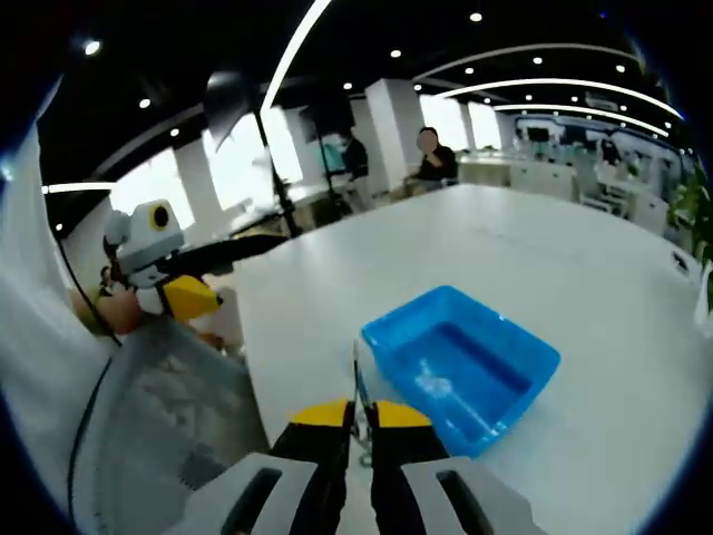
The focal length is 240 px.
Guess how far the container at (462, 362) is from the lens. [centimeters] 22.8 centimeters.
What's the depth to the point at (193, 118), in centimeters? 242.8 centimeters.
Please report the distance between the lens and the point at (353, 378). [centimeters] 25.0 centimeters.
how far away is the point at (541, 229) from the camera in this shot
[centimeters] 46.1 centimeters.
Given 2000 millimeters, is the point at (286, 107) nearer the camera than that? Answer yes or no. No.
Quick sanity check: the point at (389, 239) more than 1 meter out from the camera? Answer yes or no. No.
